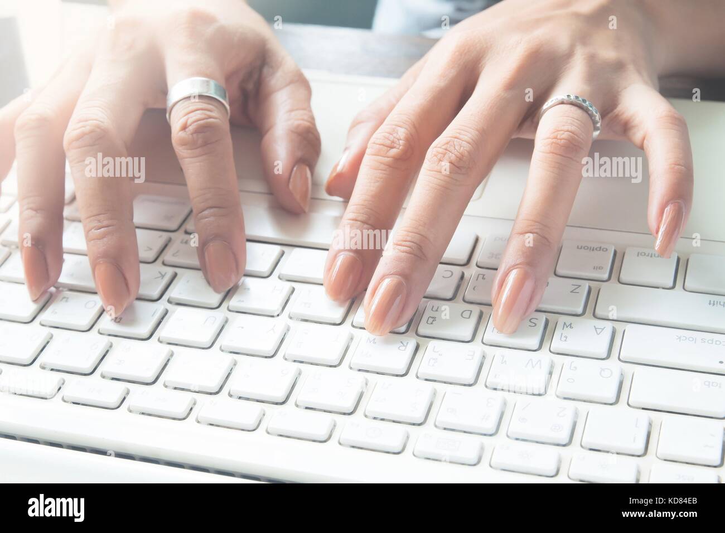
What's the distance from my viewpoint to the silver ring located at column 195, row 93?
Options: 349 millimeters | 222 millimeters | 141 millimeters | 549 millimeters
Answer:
349 millimeters
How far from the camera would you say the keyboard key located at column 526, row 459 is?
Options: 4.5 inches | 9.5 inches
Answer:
9.5 inches
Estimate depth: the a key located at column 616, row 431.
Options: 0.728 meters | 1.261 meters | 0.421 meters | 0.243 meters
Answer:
0.243 meters
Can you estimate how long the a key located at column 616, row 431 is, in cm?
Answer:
1.5 centimeters
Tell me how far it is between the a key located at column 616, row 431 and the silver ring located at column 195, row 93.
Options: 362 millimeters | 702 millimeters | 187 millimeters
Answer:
187 millimeters
